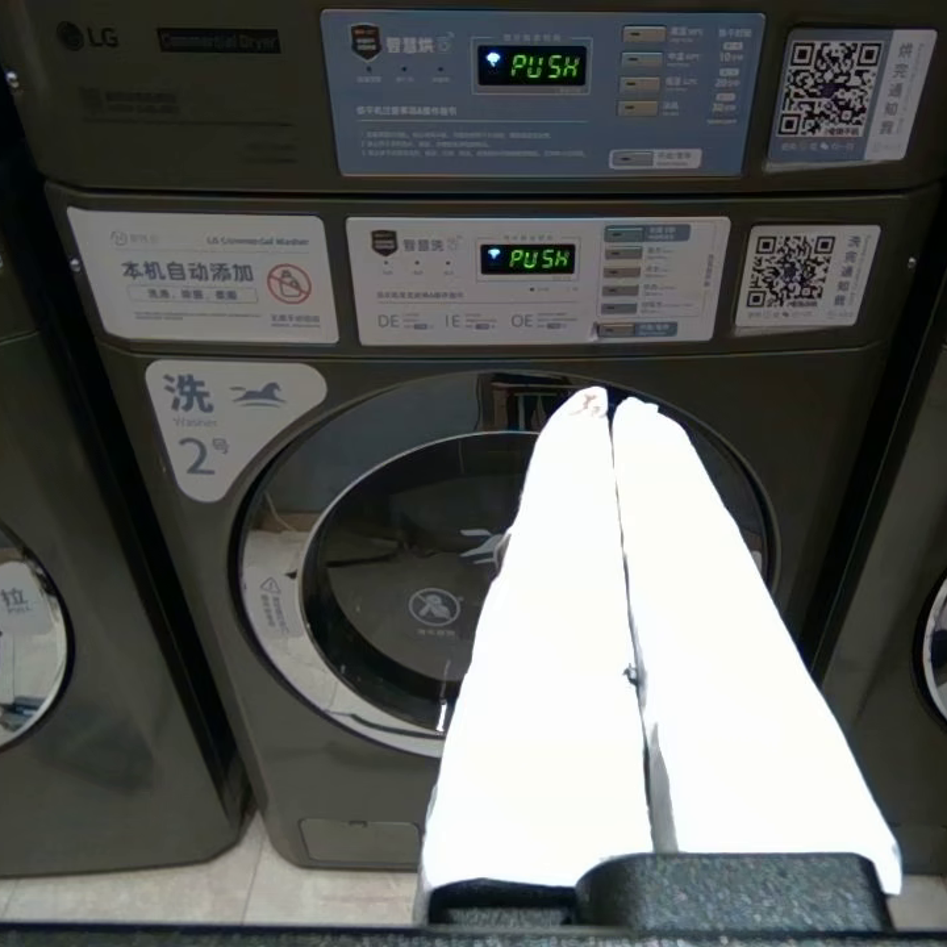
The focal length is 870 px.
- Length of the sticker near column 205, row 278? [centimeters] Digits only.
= 18.3
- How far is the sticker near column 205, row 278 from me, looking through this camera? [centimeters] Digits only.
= 64.4
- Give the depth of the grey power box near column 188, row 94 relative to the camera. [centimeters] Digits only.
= 55.7
